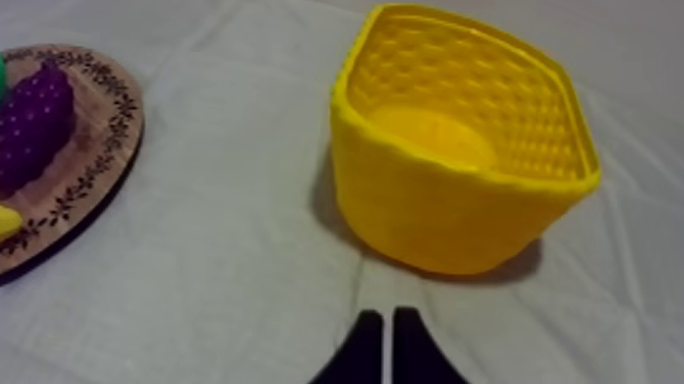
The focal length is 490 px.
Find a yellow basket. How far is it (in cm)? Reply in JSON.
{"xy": [493, 189], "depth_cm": 26.8}
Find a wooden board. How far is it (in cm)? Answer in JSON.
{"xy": [55, 203], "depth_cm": 28.0}
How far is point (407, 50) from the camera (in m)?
0.427
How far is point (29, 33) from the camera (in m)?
0.411
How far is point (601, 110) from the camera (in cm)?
60.2
